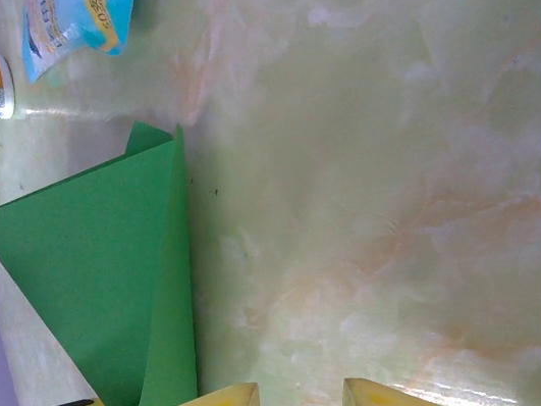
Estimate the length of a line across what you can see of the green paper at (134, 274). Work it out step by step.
Physical span ~ 10.5 cm
Opposite edges: (76, 175), (196, 381)
Span in pixels = sqrt((196 - 76)**2 + (381 - 175)**2) = 238 px
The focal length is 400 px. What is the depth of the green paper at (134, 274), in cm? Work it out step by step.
Distance from the camera = focal length * physical span / span in pixels = 400 * 10.5 / 238 = 17.6 cm
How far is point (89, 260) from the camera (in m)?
0.169
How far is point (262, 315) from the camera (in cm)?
15.1
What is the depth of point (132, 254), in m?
0.171
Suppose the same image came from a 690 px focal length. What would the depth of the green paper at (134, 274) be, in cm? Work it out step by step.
Distance from the camera = focal length * physical span / span in pixels = 690 * 10.5 / 238 = 30.4 cm
